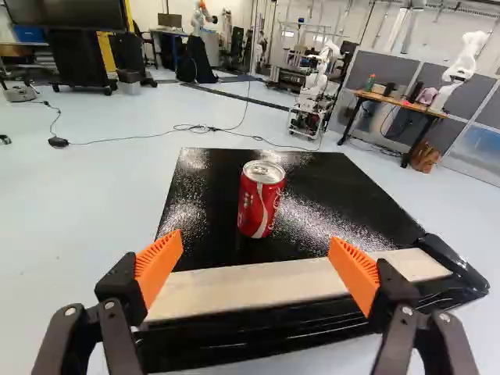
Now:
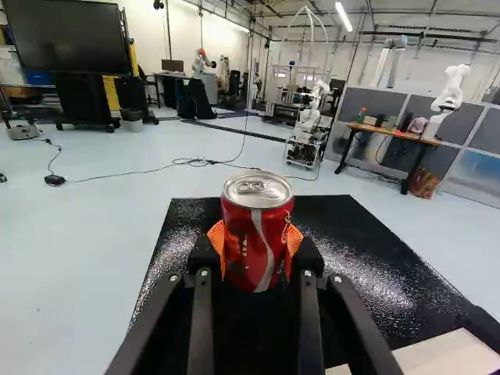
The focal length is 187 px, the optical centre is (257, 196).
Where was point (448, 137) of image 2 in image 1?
[456, 111]
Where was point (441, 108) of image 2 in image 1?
[451, 78]
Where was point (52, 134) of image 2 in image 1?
[50, 96]
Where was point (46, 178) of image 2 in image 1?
[50, 140]
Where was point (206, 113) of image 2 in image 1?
[207, 76]
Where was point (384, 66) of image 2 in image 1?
[400, 29]
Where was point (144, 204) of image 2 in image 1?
[148, 168]
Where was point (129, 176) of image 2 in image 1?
[131, 140]
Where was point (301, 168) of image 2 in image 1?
[304, 138]
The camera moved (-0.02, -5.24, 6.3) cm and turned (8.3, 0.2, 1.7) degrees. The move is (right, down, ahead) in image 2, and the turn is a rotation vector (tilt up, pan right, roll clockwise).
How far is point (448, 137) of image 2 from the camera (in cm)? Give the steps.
Same point in image 1: (456, 111)
Lens distortion: too large to triangulate
Estimated depth ≈ 250.6 cm
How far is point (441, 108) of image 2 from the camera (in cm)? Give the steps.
Same point in image 1: (451, 78)
Lens distortion: too large to triangulate
Estimated depth ≈ 191.8 cm
